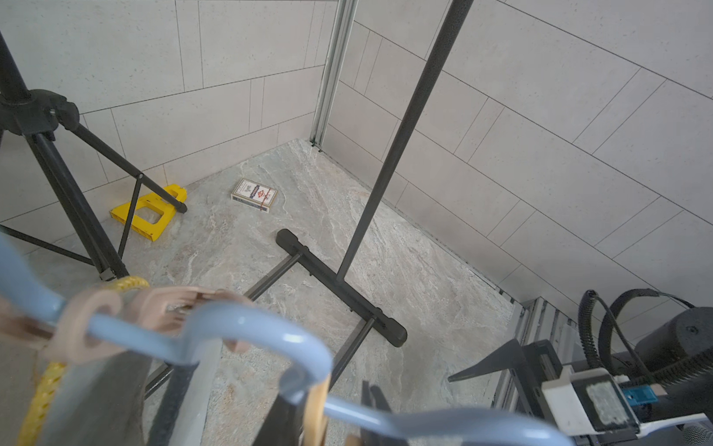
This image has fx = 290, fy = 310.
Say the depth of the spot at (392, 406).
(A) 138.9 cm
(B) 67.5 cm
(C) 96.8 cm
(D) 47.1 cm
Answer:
(D) 47.1 cm
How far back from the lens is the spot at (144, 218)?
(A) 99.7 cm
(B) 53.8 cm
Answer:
(B) 53.8 cm
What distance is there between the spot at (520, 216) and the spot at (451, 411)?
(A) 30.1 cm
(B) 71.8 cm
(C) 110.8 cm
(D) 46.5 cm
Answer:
(B) 71.8 cm
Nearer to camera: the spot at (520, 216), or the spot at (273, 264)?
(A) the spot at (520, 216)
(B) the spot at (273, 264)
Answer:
(B) the spot at (273, 264)
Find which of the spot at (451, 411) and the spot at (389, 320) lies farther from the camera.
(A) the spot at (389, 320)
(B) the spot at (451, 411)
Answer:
(A) the spot at (389, 320)
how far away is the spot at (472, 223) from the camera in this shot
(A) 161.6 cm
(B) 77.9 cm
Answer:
(B) 77.9 cm
